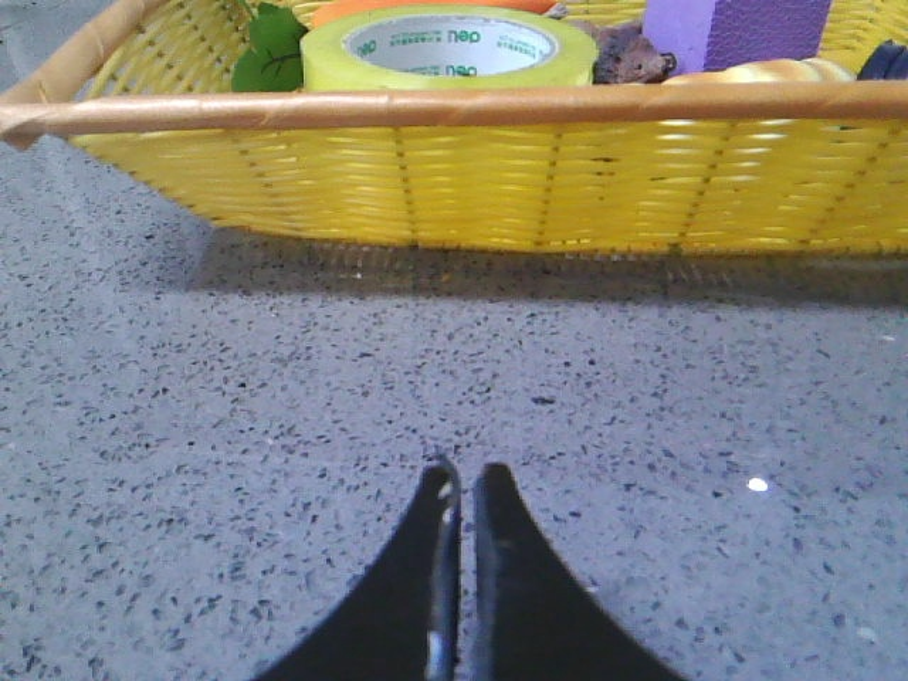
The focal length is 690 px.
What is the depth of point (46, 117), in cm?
19.2
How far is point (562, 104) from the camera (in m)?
0.178
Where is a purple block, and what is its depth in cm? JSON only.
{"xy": [711, 34], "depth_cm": 30.5}
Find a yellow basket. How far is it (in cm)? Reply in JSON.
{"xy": [761, 166], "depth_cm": 19.7}
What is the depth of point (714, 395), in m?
0.193
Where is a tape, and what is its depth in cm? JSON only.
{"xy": [440, 46], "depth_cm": 30.4}
